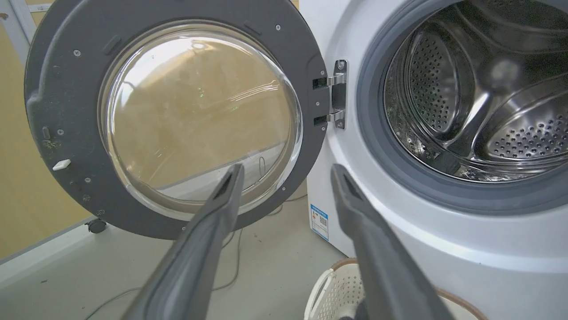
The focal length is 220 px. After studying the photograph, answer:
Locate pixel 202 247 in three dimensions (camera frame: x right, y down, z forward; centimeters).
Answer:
(-2.6, 2.8, 6.9)

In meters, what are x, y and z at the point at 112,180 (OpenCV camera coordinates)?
(-0.265, 0.033, 0.332)

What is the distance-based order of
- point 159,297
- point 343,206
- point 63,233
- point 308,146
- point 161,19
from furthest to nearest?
point 63,233
point 308,146
point 161,19
point 343,206
point 159,297

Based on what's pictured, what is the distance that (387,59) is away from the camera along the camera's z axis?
1.250 ft

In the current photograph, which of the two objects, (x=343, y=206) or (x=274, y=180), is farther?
(x=274, y=180)

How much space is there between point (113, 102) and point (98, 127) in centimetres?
4.5

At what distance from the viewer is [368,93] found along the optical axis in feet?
1.349

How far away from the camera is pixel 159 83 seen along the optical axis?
0.972ft

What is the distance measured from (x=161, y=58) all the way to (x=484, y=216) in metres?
0.533

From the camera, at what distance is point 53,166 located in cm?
29.2

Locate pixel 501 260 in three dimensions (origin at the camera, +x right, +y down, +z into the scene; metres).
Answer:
(0.342, 0.159, 0.321)

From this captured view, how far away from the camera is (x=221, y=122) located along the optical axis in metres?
0.342

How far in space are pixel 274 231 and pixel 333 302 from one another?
345mm

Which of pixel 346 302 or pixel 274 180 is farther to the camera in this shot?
pixel 346 302

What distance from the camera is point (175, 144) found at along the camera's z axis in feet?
1.081

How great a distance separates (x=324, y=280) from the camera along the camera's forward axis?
45.3 cm

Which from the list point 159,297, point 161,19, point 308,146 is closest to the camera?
point 159,297

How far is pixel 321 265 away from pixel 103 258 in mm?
753

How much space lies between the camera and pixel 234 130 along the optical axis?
353mm

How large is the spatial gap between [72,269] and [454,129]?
4.348 feet

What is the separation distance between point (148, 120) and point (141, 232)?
0.211 m

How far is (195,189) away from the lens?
1.177 ft
